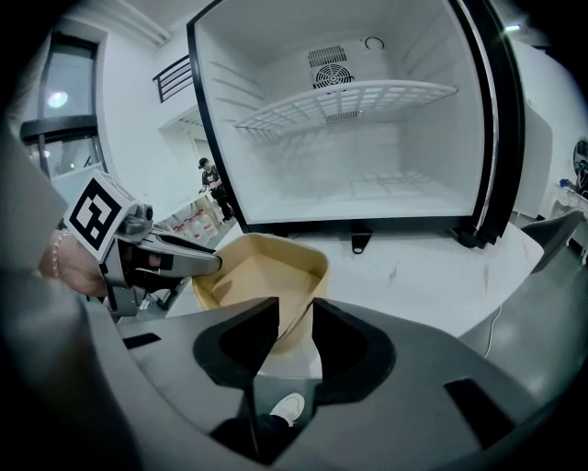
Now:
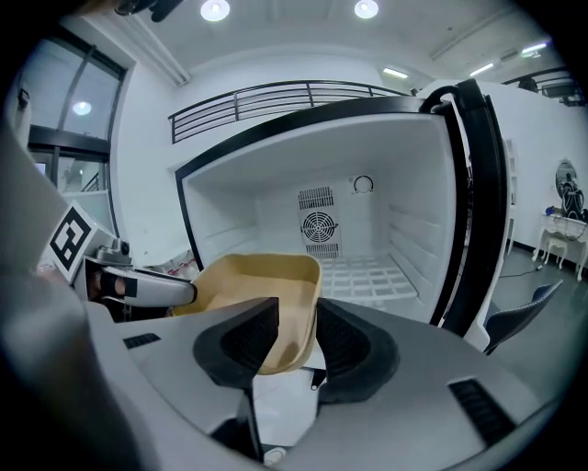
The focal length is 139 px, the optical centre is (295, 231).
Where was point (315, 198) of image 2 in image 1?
[326, 56]
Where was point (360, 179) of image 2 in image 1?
[370, 40]
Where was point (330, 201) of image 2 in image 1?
[342, 57]
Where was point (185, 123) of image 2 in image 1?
[171, 80]
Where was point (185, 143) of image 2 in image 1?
[174, 98]
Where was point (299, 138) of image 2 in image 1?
out of view
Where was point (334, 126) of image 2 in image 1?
out of view
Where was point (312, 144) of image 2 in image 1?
out of view
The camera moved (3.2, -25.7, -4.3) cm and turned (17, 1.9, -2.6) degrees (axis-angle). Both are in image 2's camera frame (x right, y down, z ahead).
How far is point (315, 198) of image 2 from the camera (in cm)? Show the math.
Same point in image 1: (326, 56)
Lens distortion: too large to triangulate
Estimated depth ≈ 34.7 cm
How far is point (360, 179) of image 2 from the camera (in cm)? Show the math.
Same point in image 1: (370, 40)
Lens distortion: too large to triangulate
Estimated depth ≈ 30.2 cm
